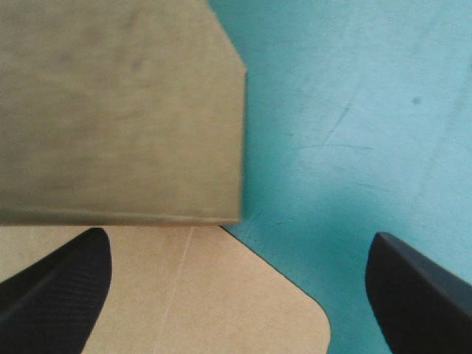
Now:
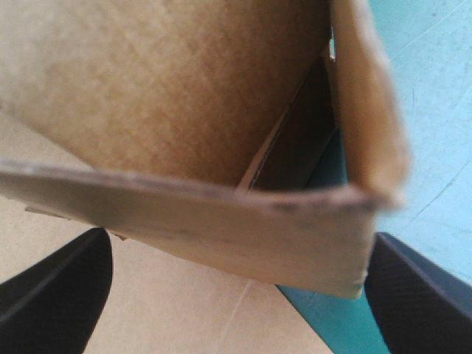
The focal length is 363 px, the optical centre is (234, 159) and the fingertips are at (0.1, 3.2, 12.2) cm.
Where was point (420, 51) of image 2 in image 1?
out of view
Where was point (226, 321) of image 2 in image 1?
[180, 261]
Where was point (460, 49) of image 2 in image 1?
out of view
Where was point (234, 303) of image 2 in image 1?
[184, 245]
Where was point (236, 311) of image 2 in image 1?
[186, 252]
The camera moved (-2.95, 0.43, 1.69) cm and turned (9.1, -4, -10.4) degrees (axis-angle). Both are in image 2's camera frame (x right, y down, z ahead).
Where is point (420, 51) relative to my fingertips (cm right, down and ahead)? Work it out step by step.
Match in image 1: out of view, so can't triangulate
Depth: about 22.5 cm
Right of the camera: about 11.4 cm
Down from the camera: about -6.6 cm
From the fingertips = (right, down, depth) - fingertips = (11.4, -6.6, 22.5) - (0.1, 3.2, 12.2) = (11.3, -9.8, 10.3) cm
Would the fingertips close on that exact spot? no
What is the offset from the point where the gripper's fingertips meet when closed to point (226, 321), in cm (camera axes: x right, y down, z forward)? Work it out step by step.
Match in image 1: (180, 261)
Lens distortion: small
Corrected for the turn = (180, 261) rotated by (-9.1, 4, 10.4) degrees = (180, 315)
Parallax in x = 180 - 226 = -46 px
Pixels from centre = 180 - 234 = -54 px
Depth = (focal length * move right - pixels from centre * move ahead) / parallax = (363 * (-2.95) - (-54) * 1.69) / (-46) = (-1070.85 - (-91.26)) / (-46) = -979.59 / (-46) = 21.3 cm
Right of the camera = (x - centre x) * depth / focal length = (226 - 234) * 21.3 / 363 = -0.5 cm
Down from the camera = (y - centre y) * depth / focal length = (321 - 159) * 21.3 / 363 = 9.5 cm
From the fingertips = (right, down, depth) - fingertips = (-0.5, 9.5, 21.3) - (0.1, 3.2, 12.2) = (-0.6, 6.3, 9.1) cm
Would the fingertips close on that exact spot? no
